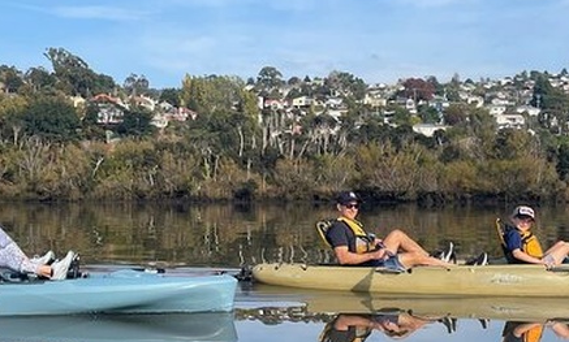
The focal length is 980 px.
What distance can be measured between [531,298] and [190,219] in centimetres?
2537

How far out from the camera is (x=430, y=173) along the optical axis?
5249cm

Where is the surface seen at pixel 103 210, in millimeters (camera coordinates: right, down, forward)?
(-8567, 1848, 46080)

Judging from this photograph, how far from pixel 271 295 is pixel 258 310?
39.5 inches

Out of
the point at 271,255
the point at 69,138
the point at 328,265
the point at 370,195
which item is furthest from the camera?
the point at 69,138

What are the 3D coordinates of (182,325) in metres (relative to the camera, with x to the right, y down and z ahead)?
(-1.18, 1.80, 11.33)

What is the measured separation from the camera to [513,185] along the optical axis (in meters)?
51.5

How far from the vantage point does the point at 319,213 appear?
43218 mm

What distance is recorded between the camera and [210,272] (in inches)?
617

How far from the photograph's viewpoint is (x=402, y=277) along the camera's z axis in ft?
43.4

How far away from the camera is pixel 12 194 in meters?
54.2

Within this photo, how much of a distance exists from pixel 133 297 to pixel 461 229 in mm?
21252

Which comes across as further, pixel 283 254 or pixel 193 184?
pixel 193 184

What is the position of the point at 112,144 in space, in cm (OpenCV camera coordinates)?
(-1049, -159, 5953)

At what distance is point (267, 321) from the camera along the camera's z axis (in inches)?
463

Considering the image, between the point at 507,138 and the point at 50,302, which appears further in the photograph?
the point at 507,138

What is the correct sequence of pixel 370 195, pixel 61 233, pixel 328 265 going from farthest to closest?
pixel 370 195 → pixel 61 233 → pixel 328 265

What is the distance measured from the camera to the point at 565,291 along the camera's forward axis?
12.9 meters

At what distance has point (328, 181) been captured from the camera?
53.6 meters

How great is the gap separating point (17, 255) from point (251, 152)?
47519 millimetres

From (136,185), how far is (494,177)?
64.1ft

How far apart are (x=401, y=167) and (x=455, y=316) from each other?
4129cm
